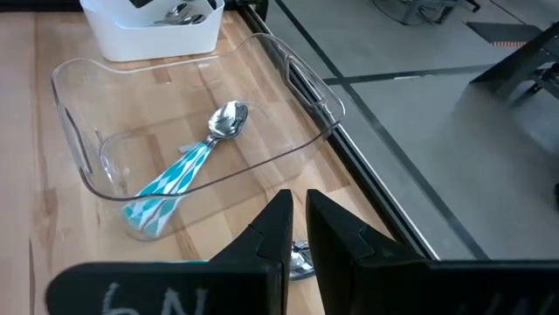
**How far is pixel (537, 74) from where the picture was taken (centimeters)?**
~237.4 cm

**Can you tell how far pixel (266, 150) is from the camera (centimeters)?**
~39.0 cm

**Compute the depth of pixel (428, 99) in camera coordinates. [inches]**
~85.6 in

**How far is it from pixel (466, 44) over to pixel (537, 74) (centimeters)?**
~80.4 cm

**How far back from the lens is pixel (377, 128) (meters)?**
~1.818 m

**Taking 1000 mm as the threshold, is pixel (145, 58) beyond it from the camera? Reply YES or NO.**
NO

